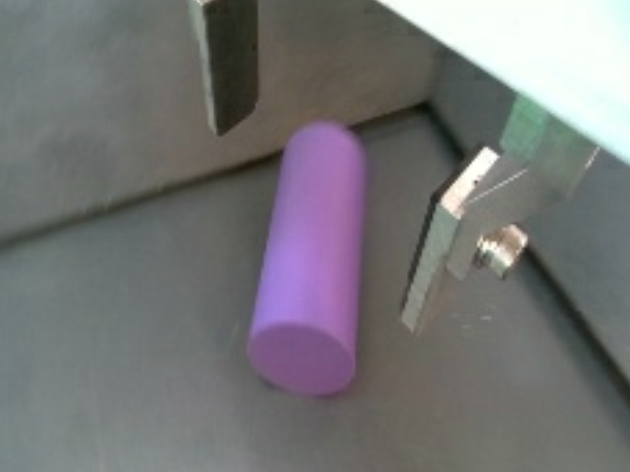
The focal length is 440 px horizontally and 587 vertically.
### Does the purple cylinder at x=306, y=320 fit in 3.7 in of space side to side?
Yes.

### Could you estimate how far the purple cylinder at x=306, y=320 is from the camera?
7.2 in.

